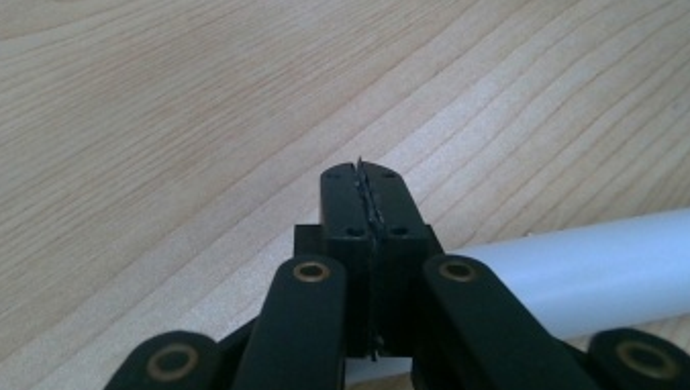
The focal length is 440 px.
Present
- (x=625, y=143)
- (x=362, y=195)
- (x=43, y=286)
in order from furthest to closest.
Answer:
(x=625, y=143) > (x=43, y=286) > (x=362, y=195)

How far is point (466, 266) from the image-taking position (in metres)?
0.076

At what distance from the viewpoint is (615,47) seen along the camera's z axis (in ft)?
0.517

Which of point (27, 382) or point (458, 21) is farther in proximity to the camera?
point (458, 21)

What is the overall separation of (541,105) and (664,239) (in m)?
0.053

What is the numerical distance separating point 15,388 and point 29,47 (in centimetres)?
11.0

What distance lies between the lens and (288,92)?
0.470 ft

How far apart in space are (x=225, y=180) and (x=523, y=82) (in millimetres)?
102

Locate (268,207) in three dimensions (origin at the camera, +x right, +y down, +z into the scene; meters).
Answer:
(-0.023, 0.004, 0.129)

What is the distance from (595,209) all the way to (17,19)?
0.203 metres

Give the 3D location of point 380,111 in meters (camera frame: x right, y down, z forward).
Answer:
(0.011, -0.027, 0.143)

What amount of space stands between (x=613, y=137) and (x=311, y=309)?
125 mm

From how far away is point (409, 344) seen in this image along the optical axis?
0.266ft

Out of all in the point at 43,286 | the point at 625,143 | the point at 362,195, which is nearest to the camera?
the point at 362,195

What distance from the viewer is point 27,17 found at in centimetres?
14.8

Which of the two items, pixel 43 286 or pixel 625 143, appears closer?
pixel 43 286

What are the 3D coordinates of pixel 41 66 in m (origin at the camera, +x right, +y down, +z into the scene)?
(-0.104, -0.044, 0.141)

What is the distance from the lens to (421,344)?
0.078 m

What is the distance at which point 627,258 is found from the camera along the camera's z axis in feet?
0.377

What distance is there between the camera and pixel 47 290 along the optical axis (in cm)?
11.7

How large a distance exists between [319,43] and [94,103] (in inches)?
3.05

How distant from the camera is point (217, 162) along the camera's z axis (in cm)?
13.3

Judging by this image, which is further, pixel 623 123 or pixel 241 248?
pixel 623 123
